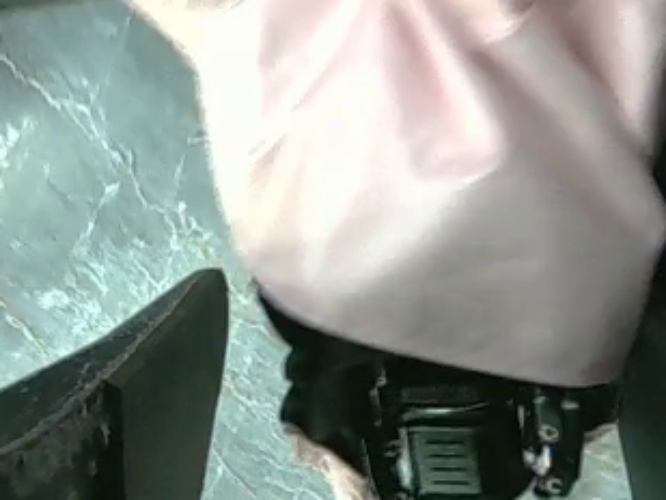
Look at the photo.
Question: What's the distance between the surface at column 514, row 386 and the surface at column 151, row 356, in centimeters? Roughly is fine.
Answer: Approximately 6 cm

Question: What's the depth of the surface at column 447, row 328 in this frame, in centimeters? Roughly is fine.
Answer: Approximately 13 cm

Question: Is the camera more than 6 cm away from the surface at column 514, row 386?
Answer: Yes

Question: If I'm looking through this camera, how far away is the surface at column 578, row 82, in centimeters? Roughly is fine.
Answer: Approximately 11 cm

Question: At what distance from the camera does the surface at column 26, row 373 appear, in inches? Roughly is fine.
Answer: Approximately 9 in

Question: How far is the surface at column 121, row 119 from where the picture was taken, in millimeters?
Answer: Approximately 201 mm

